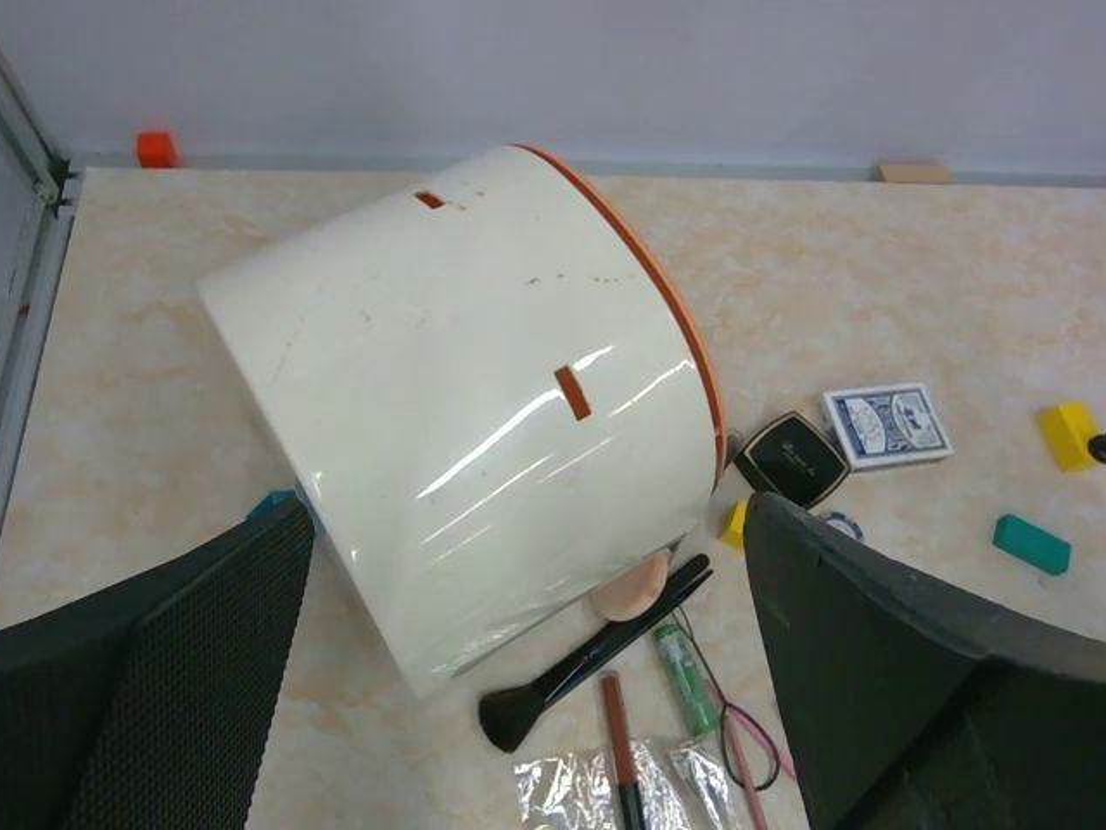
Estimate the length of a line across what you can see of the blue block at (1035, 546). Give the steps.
Actual size: about 5.9 cm
Opposite edges: (995, 526), (1069, 563)
Apparent size = sqrt((1069 - 995)^2 + (563 - 526)^2) = 83 px
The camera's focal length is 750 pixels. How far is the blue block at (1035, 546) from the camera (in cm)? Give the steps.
Distance = focal length * actual size / apparent size = 750 * 5.9 / 83 = 53.3 cm
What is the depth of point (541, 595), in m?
0.329
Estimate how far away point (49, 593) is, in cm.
46.5
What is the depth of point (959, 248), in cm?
70.2
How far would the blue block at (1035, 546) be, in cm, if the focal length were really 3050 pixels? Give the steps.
Distance = focal length * actual size / apparent size = 3050 * 5.9 / 83 = 216.8 cm
